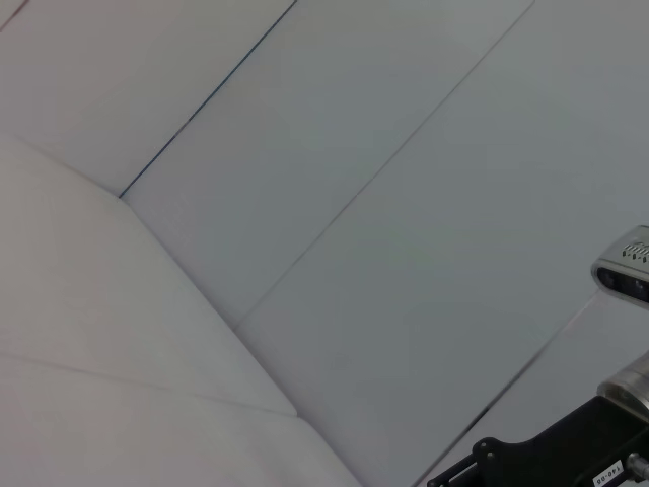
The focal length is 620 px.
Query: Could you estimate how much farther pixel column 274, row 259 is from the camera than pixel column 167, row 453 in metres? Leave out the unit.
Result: 0.518
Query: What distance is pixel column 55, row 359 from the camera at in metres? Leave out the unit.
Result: 0.510
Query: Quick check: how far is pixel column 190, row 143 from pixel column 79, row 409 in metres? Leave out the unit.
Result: 0.788
